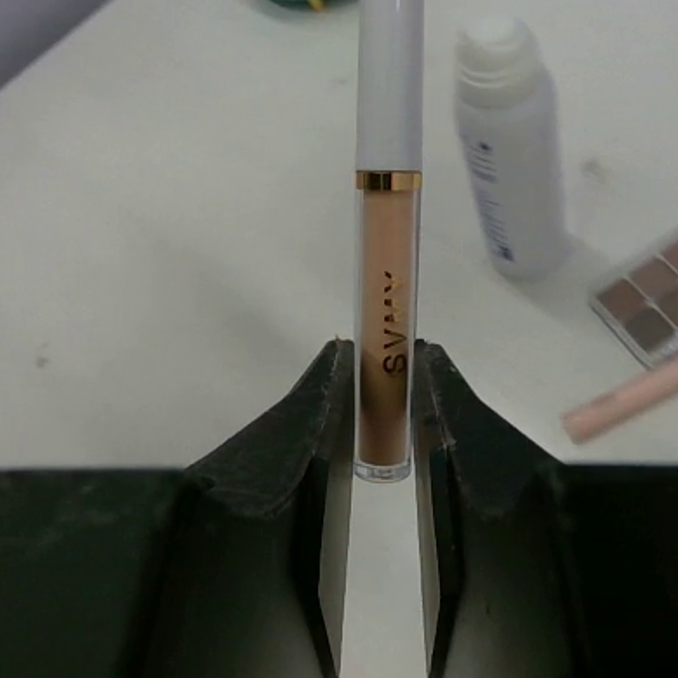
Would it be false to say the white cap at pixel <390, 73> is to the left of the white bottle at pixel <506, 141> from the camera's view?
no
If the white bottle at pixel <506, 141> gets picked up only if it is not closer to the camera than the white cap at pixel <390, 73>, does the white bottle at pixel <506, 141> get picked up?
yes
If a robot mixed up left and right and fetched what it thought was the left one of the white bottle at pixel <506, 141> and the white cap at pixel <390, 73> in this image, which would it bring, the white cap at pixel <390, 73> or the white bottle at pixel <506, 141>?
the white bottle
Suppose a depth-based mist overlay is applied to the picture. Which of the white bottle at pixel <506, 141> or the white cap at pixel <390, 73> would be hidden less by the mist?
the white cap
